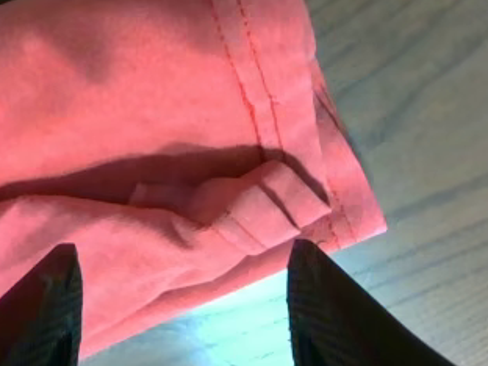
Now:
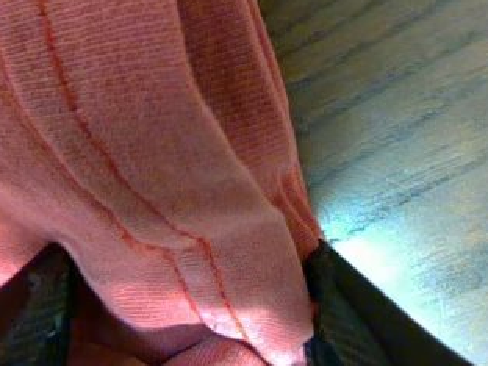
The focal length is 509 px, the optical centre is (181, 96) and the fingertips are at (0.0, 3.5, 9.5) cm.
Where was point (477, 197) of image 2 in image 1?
[378, 90]
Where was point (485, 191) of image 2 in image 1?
[381, 86]
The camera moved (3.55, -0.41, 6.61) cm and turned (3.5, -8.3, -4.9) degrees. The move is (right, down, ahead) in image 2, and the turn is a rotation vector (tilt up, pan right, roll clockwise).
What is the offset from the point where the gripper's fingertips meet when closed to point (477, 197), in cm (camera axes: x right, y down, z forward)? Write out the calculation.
In image 1: (378, 90)
Lens distortion: small
Corrected for the turn = (378, 90) rotated by (-3.5, 8.3, 4.9) degrees = (467, 143)
Disparity in y = 143 − 197 = -54 px
Pixels from centre = 143 − 96 = 47 px
Depth = (focal length × move down − pixels from centre × move ahead) / disparity = (509 × (-0.41) − 47 × 6.61) / (-54) = (-208.69 − 310.67) / (-54) = -519.36 / (-54) = 9.6 cm
Right of the camera = (x − centre x) × depth / focal length = (477 − 181) × 9.6 / 509 = 5.6 cm
Down from the camera = (y − centre y) × depth / focal length = (197 − 96) × 9.6 / 509 = 1.9 cm
From the fingertips = (right, down, depth) − fingertips = (5.6, 1.9, 9.6) − (0.0, 3.5, 9.5) = (5.6, -1.6, 0.1) cm
Is that point where the fingertips would close? no
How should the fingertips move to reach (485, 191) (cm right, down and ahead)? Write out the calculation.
In image 1: (381, 86)
Lens distortion: small
Corrected for the turn = (381, 86) rotated by (-3.5, 8.3, 4.9) degrees = (471, 139)
Disparity in y = 139 − 191 = -52 px
Pixels from centre = 139 − 96 = 43 px
Depth = (focal length × move down − pixels from centre × move ahead) / disparity = (509 × (-0.41) − 43 × 6.61) / (-52) = (-208.69 − 284.23) / (-52) = -492.92 / (-52) = 9.5 cm
Right of the camera = (x − centre x) × depth / focal length = (485 − 181) × 9.5 / 509 = 5.7 cm
Down from the camera = (y − centre y) × depth / focal length = (191 − 96) × 9.5 / 509 = 1.8 cm
From the fingertips = (right, down, depth) − fingertips = (5.7, 1.8, 9.5) − (0.0, 3.5, 9.5) = (5.7, -1.7, 0.0) cm
Is that point where the fingertips would close? no
